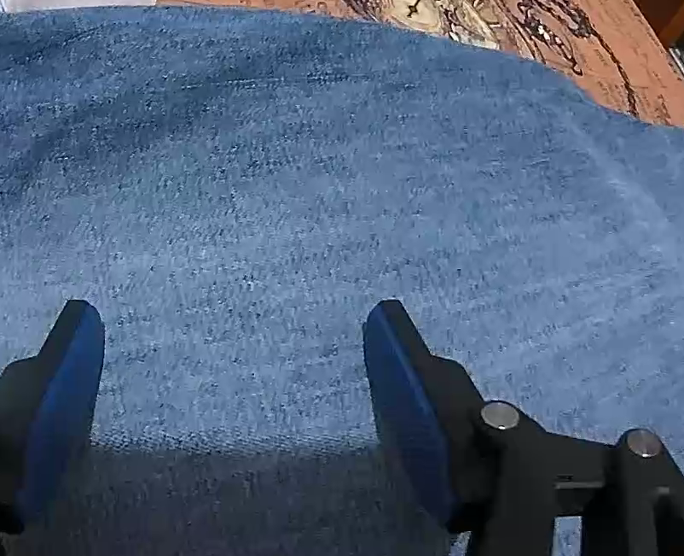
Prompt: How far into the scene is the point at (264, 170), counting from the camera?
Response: Around 134 mm.

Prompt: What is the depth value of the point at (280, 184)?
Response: Around 133 mm.

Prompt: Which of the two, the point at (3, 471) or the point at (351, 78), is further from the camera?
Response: The point at (351, 78).

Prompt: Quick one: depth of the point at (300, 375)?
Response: Around 116 mm.

